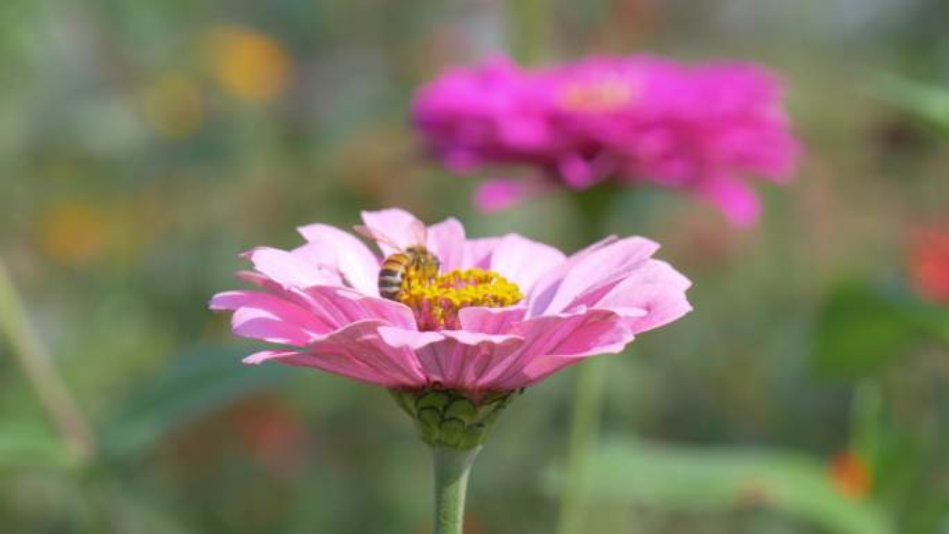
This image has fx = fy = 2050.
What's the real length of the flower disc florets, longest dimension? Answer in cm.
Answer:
2.0 centimeters
